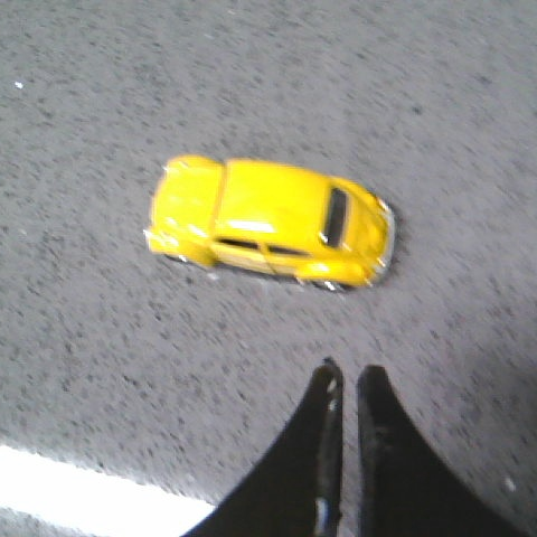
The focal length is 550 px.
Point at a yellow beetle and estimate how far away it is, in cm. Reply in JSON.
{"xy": [272, 220], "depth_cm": 22.3}
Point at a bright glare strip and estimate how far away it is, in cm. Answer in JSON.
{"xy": [73, 480], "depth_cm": 23.1}
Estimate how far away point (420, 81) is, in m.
0.287
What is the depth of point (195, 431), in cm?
23.5
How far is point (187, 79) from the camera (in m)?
0.295
